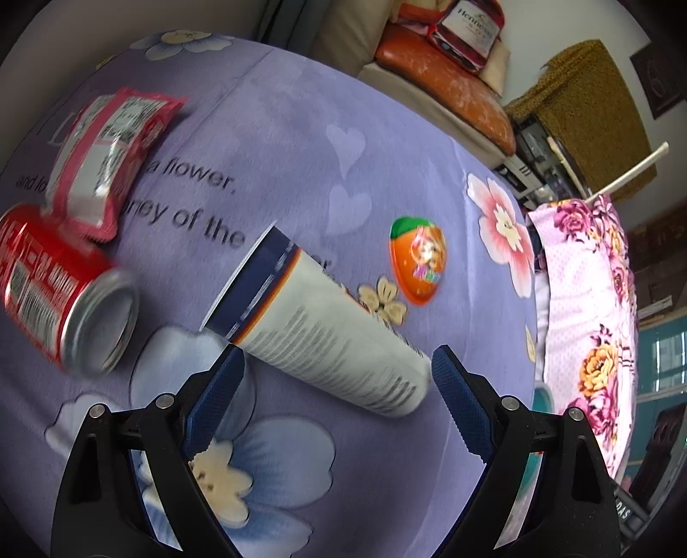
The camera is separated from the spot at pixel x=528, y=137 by 1085mm.
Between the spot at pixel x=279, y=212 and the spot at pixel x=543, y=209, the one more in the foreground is the spot at pixel x=279, y=212.
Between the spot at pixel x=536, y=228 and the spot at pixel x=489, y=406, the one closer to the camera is the spot at pixel x=489, y=406.
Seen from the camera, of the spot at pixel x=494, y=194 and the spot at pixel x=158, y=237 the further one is the spot at pixel x=494, y=194.
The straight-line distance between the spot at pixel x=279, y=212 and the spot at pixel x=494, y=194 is 278mm.
